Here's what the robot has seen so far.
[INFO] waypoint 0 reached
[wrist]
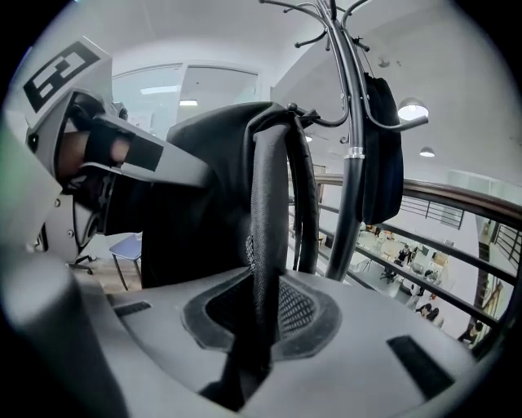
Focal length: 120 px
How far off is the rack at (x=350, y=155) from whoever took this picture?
18.8 cm
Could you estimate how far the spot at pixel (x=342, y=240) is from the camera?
22.0 cm
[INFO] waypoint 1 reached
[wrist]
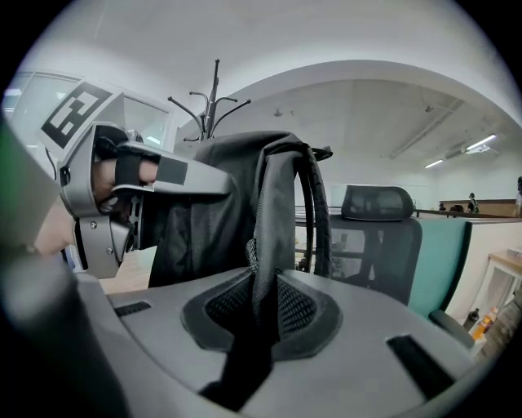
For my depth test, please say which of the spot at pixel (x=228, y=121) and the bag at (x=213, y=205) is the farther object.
The spot at pixel (x=228, y=121)
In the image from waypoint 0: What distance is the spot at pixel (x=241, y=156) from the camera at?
12.4 cm
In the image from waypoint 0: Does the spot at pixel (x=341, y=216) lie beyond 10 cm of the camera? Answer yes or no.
Yes
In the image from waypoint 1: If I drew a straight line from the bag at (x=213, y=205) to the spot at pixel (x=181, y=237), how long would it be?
4.9 cm
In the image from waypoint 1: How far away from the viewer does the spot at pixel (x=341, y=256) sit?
44.0 cm
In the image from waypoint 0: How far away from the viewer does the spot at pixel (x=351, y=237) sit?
21.0 cm
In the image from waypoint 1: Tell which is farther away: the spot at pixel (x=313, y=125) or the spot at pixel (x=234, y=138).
The spot at pixel (x=313, y=125)
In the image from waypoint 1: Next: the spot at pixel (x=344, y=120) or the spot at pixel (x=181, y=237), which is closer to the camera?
The spot at pixel (x=181, y=237)
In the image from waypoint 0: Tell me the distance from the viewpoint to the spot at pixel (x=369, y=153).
16.5 cm
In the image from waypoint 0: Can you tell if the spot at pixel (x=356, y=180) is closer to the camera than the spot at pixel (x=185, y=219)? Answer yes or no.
No
